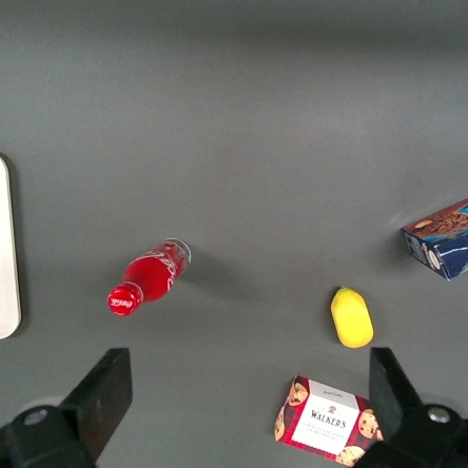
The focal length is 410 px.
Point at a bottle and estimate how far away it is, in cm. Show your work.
Position in the image: (155, 270)
Opposite edges: (132, 261), (164, 293)
Apparent span = √((164 − 132)² + (293 − 261)²) = 45 px
Actual span ≈ 5.0 cm
Distance = focal length × actual span ÷ apparent span = 410 × 5.0 ÷ 45 = 45.6 cm
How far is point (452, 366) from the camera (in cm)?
58.7
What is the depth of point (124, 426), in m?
0.594
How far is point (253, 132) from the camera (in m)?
0.541
